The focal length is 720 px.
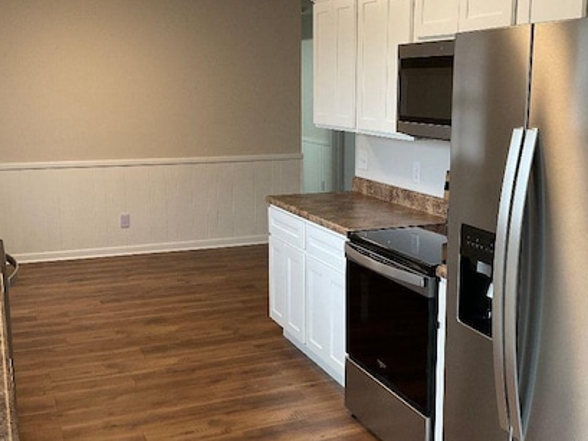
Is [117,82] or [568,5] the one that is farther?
[117,82]

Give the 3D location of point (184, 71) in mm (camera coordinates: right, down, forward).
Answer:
(-1037, -1422, 6904)

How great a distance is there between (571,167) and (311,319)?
8.03 feet

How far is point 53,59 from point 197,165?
1607 millimetres

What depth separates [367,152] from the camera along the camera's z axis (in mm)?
4646

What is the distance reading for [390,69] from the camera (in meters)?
3.73

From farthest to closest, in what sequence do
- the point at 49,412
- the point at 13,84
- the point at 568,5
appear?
the point at 13,84 → the point at 49,412 → the point at 568,5

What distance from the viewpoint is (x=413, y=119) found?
337cm

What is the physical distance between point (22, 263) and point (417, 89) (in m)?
4.55

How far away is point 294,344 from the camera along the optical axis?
14.6 feet

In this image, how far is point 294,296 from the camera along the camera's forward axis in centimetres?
426

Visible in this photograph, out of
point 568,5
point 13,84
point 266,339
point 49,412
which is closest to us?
point 568,5

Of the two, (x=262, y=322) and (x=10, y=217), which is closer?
(x=262, y=322)

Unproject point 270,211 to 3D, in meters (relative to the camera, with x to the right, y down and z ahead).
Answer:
(-0.14, -0.05, 4.59)

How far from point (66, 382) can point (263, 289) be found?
6.80 feet

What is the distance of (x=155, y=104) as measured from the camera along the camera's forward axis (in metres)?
6.87

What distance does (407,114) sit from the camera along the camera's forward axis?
342cm

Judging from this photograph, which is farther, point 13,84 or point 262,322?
point 13,84

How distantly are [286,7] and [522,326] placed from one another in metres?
5.87

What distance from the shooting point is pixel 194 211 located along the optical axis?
716 centimetres

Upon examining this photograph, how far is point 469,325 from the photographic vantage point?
222 centimetres

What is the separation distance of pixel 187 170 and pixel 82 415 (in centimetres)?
382

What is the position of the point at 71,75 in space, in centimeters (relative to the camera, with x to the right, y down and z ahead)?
(-200, -131, 656)
